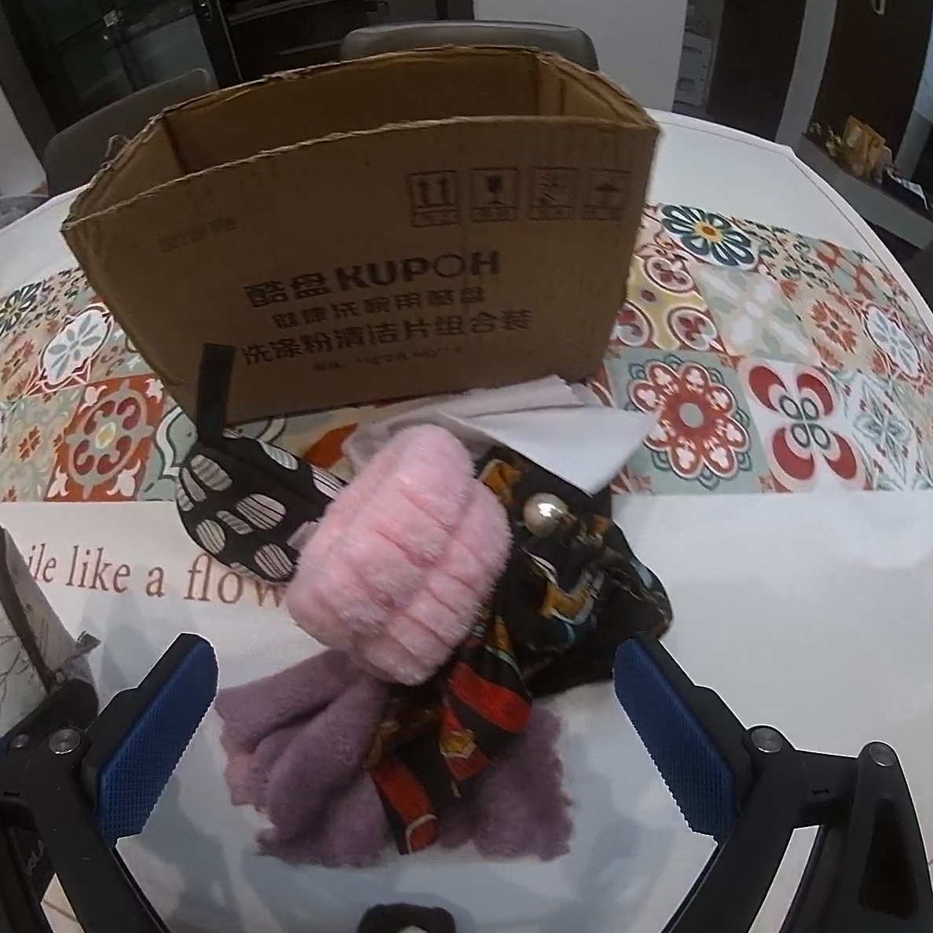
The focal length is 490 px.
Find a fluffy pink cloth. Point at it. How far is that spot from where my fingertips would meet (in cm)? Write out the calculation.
Where the fingertips would meet: pixel (419, 629), depth ≈ 12.9 cm
Fluffy pink cloth: pixel (406, 555), depth ≈ 14.2 cm
Ahead = object depth - fingertip depth = 14.2 - 12.9 = 1.3 cm
Right of the fingertips ≈ -0.4 cm
Down from the fingertips ≈ -1.9 cm
Distance = √(ahead² + right² + down²) = √(1.3² + (-0.4)² + (-1.9)²) = 2.3 cm
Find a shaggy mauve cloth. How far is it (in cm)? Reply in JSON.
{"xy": [301, 729], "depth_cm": 17.8}
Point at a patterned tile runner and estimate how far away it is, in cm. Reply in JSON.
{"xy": [785, 364], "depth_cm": 25.3}
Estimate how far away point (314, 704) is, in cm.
18.1
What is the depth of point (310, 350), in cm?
21.6
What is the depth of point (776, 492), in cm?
21.6
